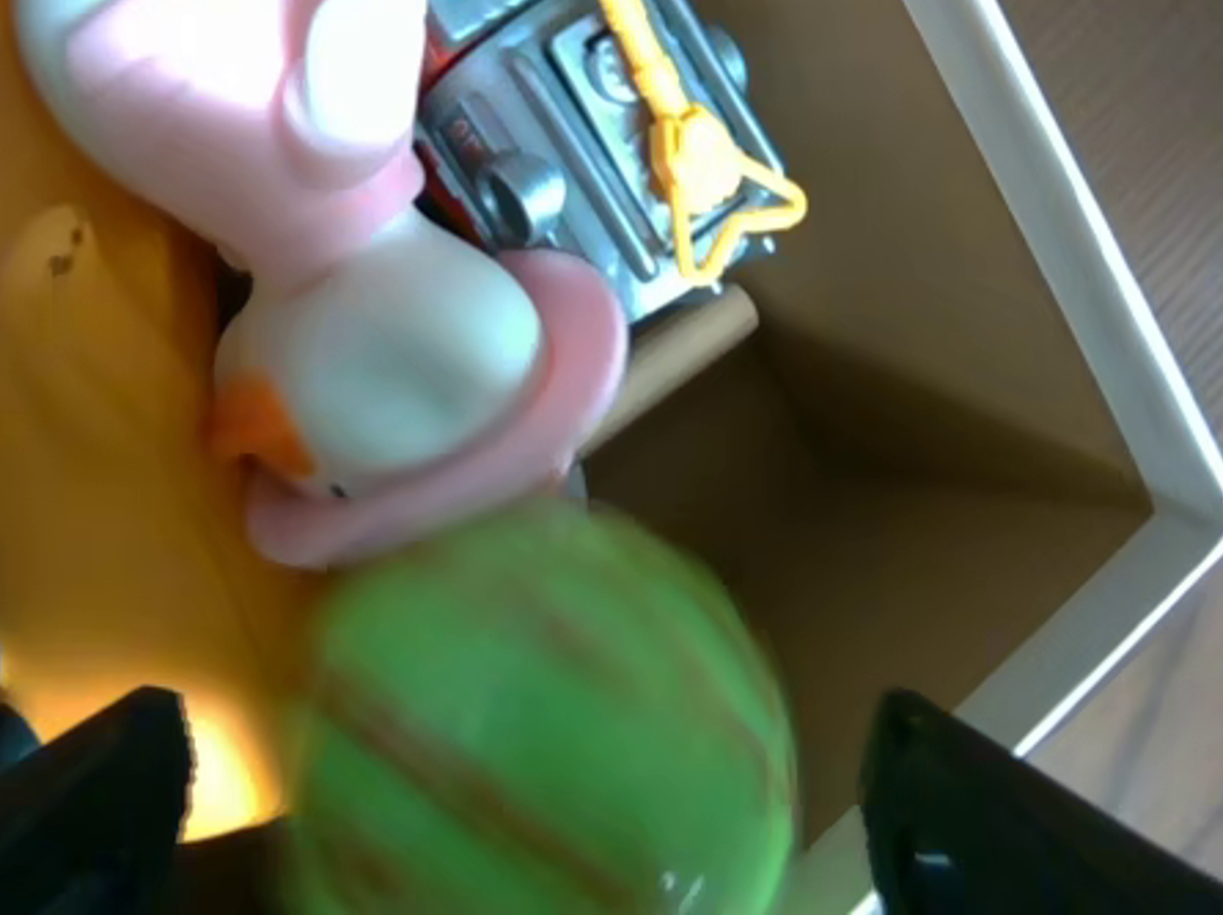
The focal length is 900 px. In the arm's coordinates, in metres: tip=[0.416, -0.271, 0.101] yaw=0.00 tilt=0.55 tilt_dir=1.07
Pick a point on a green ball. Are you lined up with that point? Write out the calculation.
Green ball: at (548, 765)
Where the gripper would land: (468, 698)
Error right in the picture ≈ 0.009 m
Error up in the picture ≈ -0.008 m
Picture right, in the arm's axes = (cos(yaw), sin(yaw)) = (cos(0.00), sin(0.00)) = (1.000, 0.000)
Picture up, in the arm's axes = (-sin(yaw), cos(yaw)) = (0.000, 1.000)
Move = error right × picture right + error up × picture up = 0.009 × (1.000, 0.000) + (-0.008) × (0.000, 1.000) = (0.009, -0.008) m
Target = tip + move = (0.416, -0.271) + (0.009, -0.008) = (0.425, -0.279) m
Distance to move = √(0.009² + (-0.008)²) = 0.012 m
Lined up (within 0.02 m)? 0.012 < 0.02, so yes
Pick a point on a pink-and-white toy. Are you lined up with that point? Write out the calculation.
Pink-and-white toy: at (421, 355)
Where the gripper would land: (468, 698)
Error right in the picture ≈ -0.004 m
Error up in the picture ≈ 0.043 m
Picture right, in the arm's axes = (cos(yaw), sin(yaw)) = (cos(0.00), sin(0.00)) = (1.000, 0.000)
Picture up, in the arm's axes = (-sin(yaw), cos(yaw)) = (0.000, 1.000)
Move = error right × picture right + error up × picture up = -0.004 × (1.000, 0.000) + 0.043 × (0.000, 1.000) = (-0.004, 0.043) m
Target = tip + move = (0.416, -0.271) + (-0.004, 0.043) = (0.412, -0.228) m
Distance to move = √((-0.004)² + 0.043²) = 0.043 m
Lined up (within 0.02 m)? 0.043 ≥ 0.02, so no
